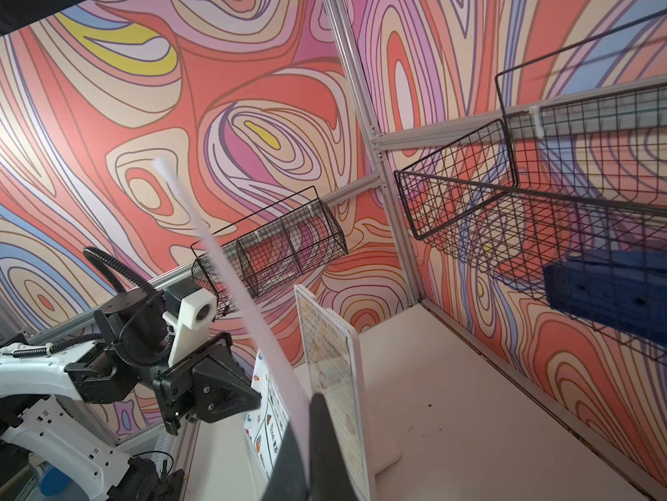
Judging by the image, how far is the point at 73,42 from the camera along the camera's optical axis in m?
0.555

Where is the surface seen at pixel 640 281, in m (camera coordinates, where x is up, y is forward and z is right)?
(-0.016, 0.167, 0.167)

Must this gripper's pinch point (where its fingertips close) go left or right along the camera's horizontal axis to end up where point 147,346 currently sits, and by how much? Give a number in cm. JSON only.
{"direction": "left", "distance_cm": 22.1}

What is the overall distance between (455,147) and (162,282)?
2.456 ft

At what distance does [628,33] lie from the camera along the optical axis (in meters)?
0.273

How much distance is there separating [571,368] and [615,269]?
0.410m

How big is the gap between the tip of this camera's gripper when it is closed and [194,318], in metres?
0.231

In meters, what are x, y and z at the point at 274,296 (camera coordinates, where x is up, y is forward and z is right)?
(-0.128, 0.823, -0.181)

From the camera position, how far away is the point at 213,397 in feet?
0.998

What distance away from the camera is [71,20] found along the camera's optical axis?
0.546m

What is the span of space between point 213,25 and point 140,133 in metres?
0.286

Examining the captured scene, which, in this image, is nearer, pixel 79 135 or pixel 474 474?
pixel 474 474

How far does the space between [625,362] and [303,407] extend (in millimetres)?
514

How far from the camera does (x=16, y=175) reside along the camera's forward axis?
0.583m

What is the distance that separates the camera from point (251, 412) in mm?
320

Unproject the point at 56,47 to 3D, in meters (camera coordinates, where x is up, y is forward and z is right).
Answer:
(0.402, 0.550, -0.589)

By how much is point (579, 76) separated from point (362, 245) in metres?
0.581

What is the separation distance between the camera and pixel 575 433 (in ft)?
1.578

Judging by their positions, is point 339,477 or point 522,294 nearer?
point 339,477

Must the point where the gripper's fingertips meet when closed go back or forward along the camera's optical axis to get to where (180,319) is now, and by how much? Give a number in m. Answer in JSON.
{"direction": "forward", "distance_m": 0.193}

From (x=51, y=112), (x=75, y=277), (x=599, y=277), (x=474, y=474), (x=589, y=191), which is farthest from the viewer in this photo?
(x=75, y=277)

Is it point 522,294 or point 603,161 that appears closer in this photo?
point 603,161

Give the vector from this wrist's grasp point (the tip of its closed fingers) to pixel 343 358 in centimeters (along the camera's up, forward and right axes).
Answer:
(-9.7, 31.7, 1.9)

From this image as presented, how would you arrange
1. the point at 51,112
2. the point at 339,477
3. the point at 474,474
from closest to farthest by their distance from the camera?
the point at 339,477
the point at 474,474
the point at 51,112

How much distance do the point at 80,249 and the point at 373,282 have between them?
795 mm

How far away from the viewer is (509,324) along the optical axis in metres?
0.584

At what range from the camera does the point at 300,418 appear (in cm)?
8.0
